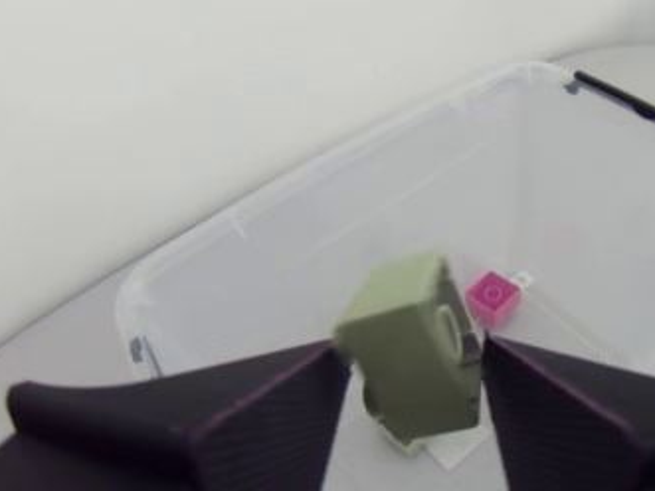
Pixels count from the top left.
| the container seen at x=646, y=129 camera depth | 0.20 metres |
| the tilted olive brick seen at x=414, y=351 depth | 0.09 metres |
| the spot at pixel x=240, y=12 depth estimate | 0.38 metres |
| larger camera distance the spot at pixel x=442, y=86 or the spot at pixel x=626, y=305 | the spot at pixel x=442, y=86 |
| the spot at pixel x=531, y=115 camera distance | 0.26 metres |
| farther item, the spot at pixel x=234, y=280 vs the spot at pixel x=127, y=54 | the spot at pixel x=127, y=54 |
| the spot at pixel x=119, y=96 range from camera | 0.38 metres |
